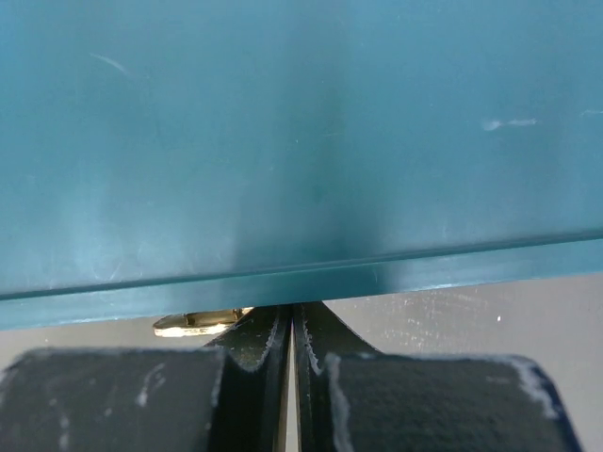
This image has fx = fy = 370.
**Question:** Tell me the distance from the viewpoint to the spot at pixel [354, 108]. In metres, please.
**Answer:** 0.098 metres from the camera.

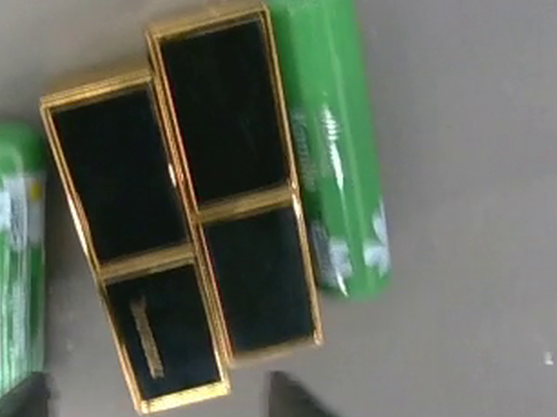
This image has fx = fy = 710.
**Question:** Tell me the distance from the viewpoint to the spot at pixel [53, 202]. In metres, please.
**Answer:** 0.158 metres from the camera.

